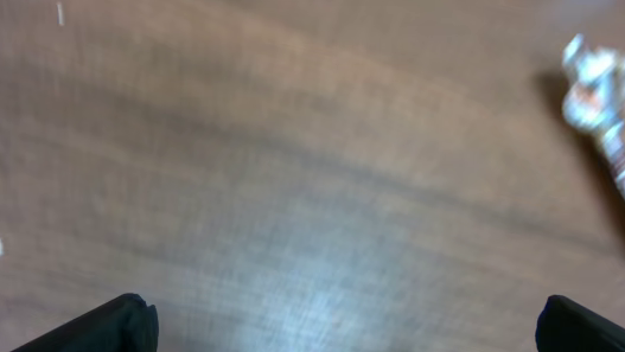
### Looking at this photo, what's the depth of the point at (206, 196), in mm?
153 mm.

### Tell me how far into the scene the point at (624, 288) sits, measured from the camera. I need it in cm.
18.3 cm.

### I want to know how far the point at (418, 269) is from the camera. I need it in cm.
16.1 cm.

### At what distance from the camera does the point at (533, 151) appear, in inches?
8.4 in.

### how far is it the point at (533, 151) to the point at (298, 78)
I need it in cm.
13.9 cm.

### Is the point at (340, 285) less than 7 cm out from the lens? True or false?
False.

